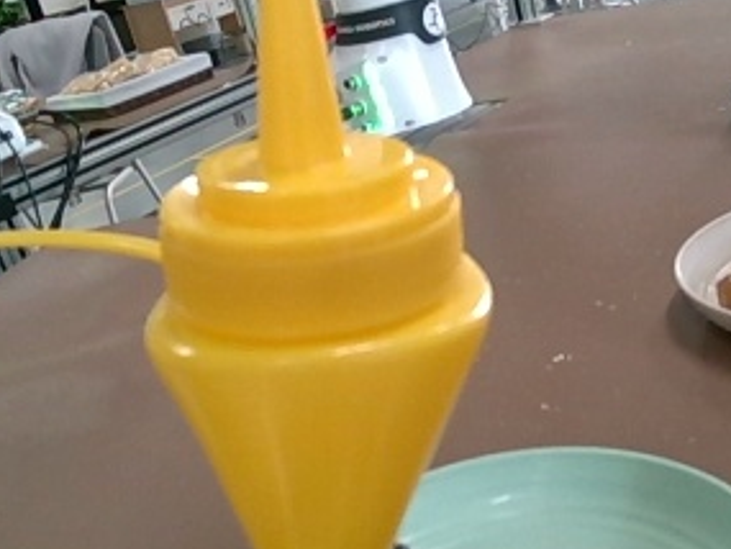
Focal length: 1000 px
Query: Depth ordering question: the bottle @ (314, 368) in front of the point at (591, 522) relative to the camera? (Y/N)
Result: Y.
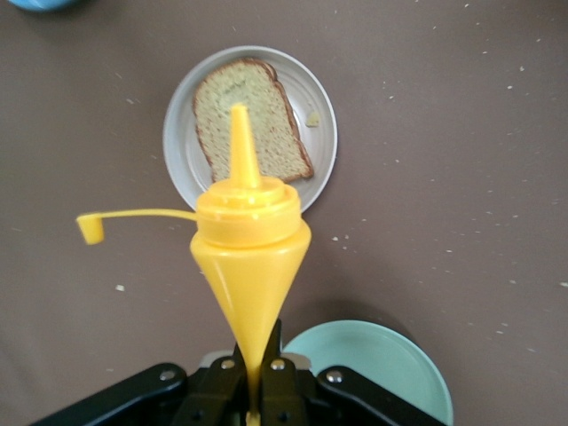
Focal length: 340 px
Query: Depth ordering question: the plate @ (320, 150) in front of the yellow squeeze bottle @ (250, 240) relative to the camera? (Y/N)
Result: N.
